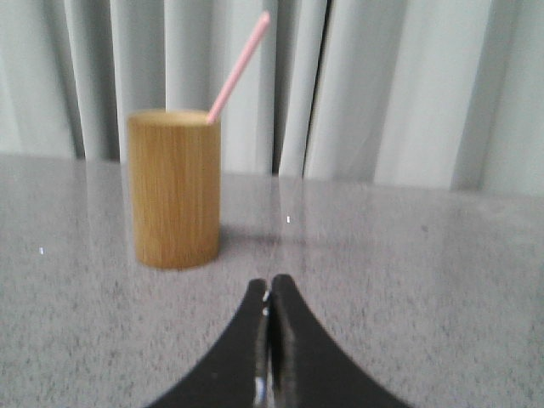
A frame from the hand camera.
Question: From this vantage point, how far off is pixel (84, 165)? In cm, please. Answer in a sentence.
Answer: The depth of pixel (84, 165) is 70.3cm.

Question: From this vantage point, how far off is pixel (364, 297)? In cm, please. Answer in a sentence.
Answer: The depth of pixel (364, 297) is 34.5cm.

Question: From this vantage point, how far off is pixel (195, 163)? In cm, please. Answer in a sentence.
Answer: The depth of pixel (195, 163) is 35.0cm.

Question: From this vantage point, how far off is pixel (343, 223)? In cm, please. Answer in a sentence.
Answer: The depth of pixel (343, 223) is 50.6cm.

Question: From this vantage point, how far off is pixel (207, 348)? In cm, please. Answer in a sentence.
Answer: The depth of pixel (207, 348) is 27.6cm.

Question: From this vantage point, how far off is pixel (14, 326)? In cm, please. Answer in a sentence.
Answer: The depth of pixel (14, 326) is 28.9cm.

